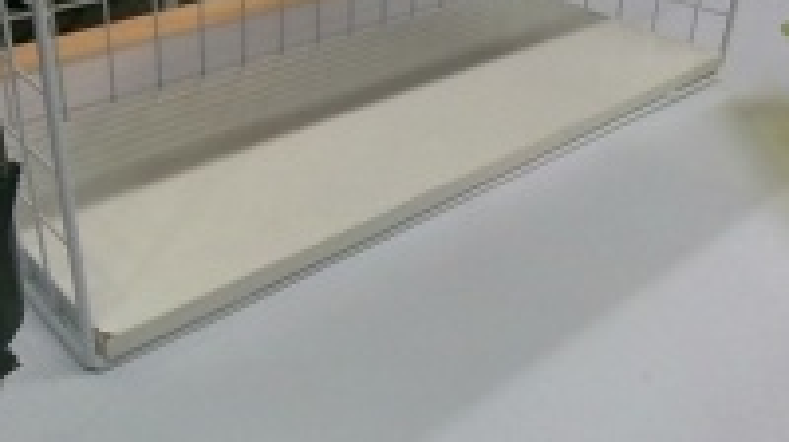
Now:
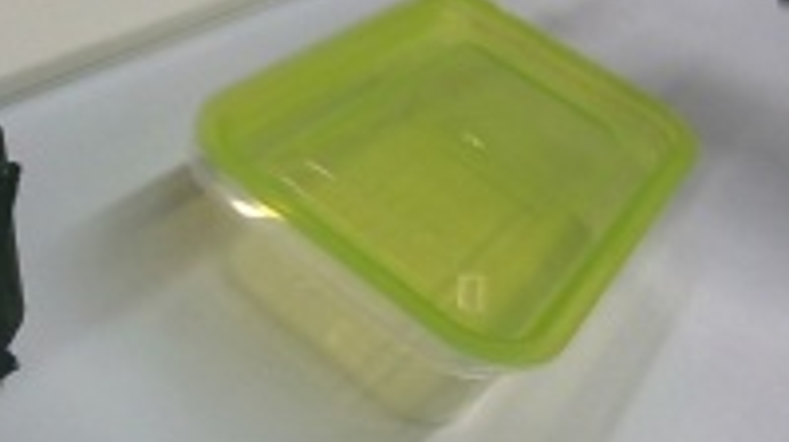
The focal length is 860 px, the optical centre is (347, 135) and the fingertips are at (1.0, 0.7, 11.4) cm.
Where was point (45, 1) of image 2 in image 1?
[385, 164]
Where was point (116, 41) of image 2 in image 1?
[445, 188]
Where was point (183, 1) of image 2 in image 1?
[493, 152]
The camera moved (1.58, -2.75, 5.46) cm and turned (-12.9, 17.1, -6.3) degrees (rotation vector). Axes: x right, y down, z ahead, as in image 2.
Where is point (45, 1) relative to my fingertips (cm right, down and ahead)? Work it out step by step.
In image 1: (385, 164)
Lens distortion: small
With the camera's turn undone = (385, 164) rotated by (12.9, -17.1, 6.3) degrees = (129, -46)
Parallax in x = 129 - 45 = 84 px
Pixels from centre = 129 - 347 = -218 px
Depth = (focal length · move right - pixels from centre · move ahead) / parallax = (860 · 1.58 - (-218) · 5.46) / 84 = (1358.8 - (-1190.28)) / 84 = 2549.08 / 84 = 30.3 cm
Right of the camera = (x - centre x) · depth / focal length = (45 - 347) · 30.3 / 860 = -10.6 cm
Down from the camera = (y - centre y) · depth / focal length = (1 - 135) · 30.3 / 860 = -4.7 cm
Offset = (right, down, depth) - fingertips = (-10.6, -4.7, 30.3) - (1.0, 0.7, 11.4) = (-11.6, -5.4, 18.9) cm
Between the fingers? no
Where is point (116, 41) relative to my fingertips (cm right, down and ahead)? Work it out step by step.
In image 1: (445, 188)
Lens distortion: small
With the camera's turn undone = (445, 188) rotated by (12.9, -17.1, 6.3) degrees = (190, -12)
Parallax in x = 190 - 116 = 74 px
Pixels from centre = 190 - 347 = -157 px
Depth = (focal length · move right - pixels from centre · move ahead) / parallax = (860 · 1.58 - (-157) · 5.46) / 74 = (1358.8 - (-857.22)) / 74 = 2216.02 / 74 = 29.9 cm
Right of the camera = (x - centre x) · depth / focal length = (116 - 347) · 29.9 / 860 = -8.0 cm
Down from the camera = (y - centre y) · depth / focal length = (41 - 135) · 29.9 / 860 = -3.3 cm
Offset = (right, down, depth) - fingertips = (-8.0, -3.3, 29.9) - (1.0, 0.7, 11.4) = (-9.0, -4.0, 18.5) cm
Between the fingers? no
